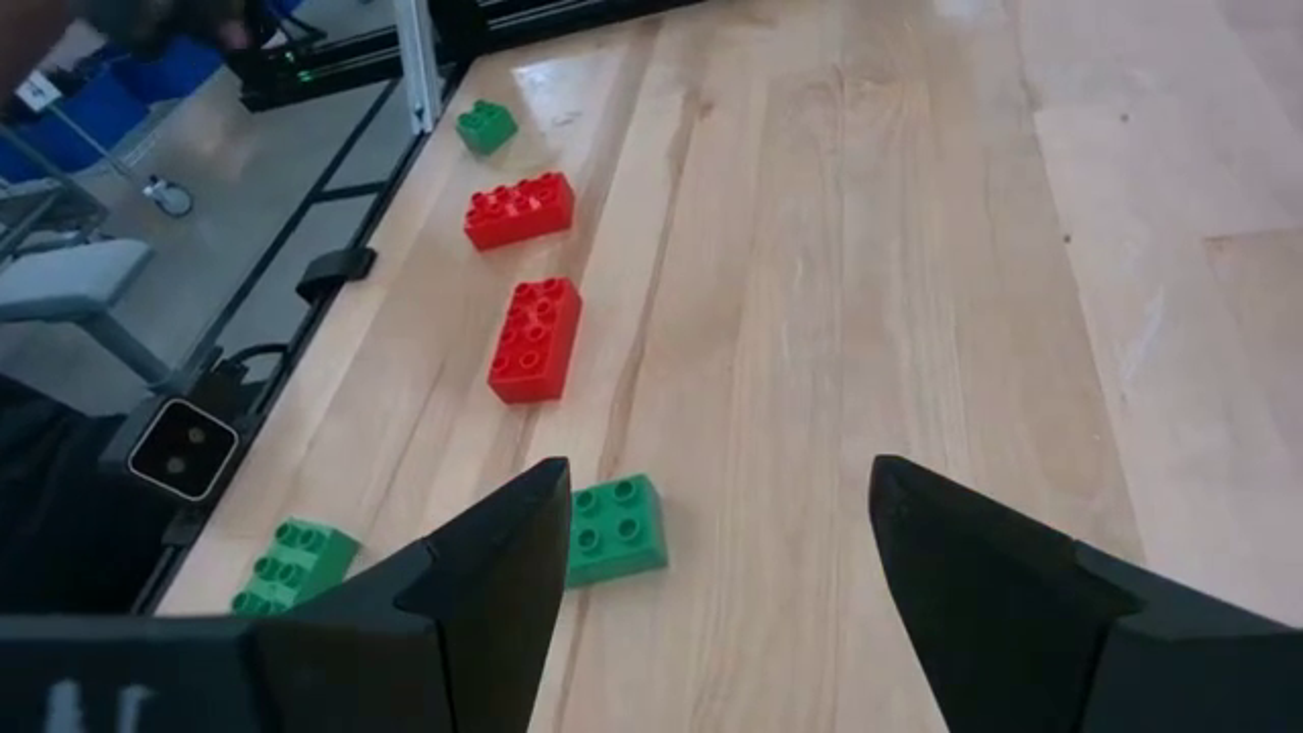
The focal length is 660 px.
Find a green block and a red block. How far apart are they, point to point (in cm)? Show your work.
Green block: pixel (617, 530), depth ≈ 24.2 cm
Red block: pixel (536, 343), depth ≈ 31.6 cm
Offset across the image ≈ 8.4 cm
Depth offset = 31.6 − 24.2 = 7.4 cm
Distance = √(offset across the image² + depth offset²) = √(8.4² + 7.4²) = 11.2 cm
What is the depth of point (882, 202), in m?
0.327
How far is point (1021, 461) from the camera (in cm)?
23.2
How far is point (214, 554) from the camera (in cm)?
33.0
